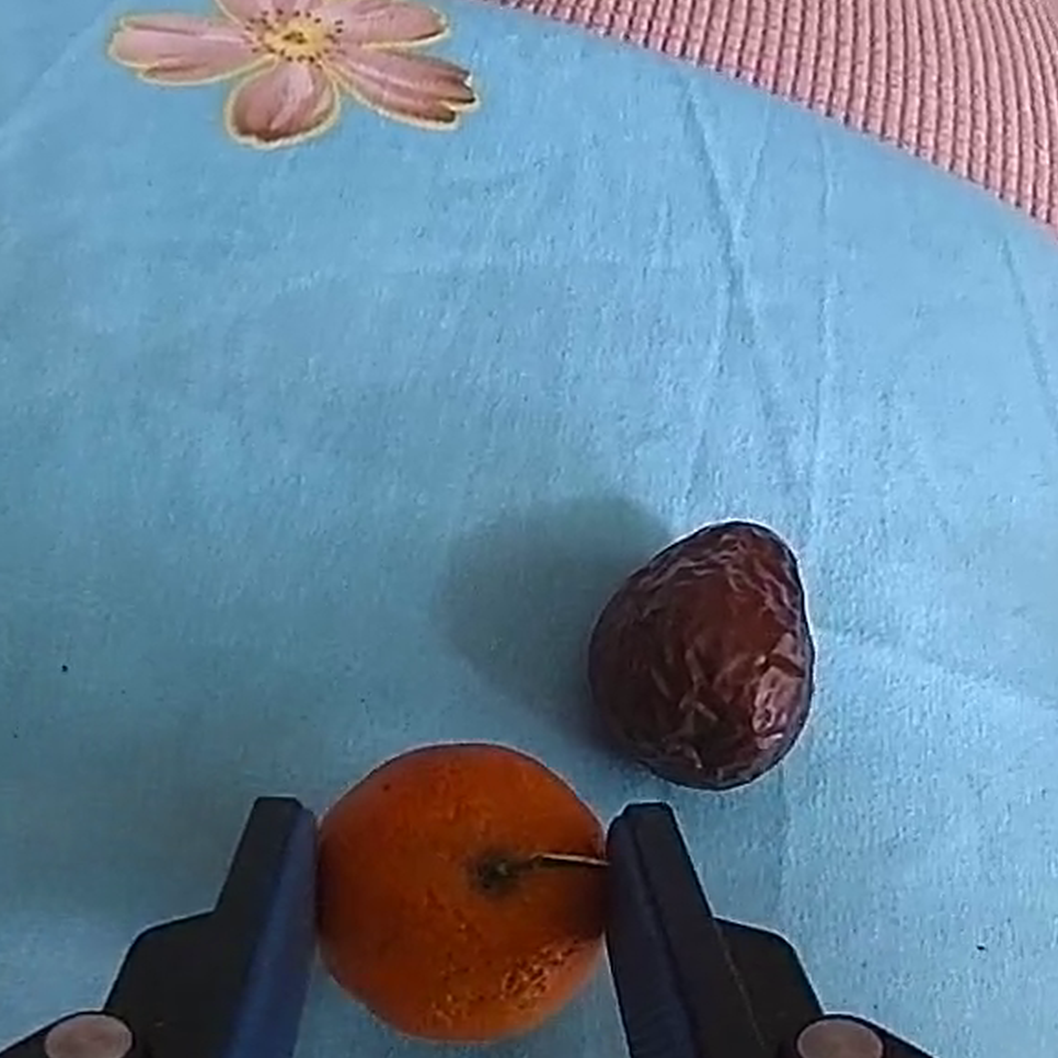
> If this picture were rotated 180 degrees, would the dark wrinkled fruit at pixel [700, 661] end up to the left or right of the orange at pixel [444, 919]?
Left.
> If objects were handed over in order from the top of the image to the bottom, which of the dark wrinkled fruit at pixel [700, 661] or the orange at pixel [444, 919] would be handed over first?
The dark wrinkled fruit.
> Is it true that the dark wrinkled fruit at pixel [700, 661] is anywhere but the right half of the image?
No.
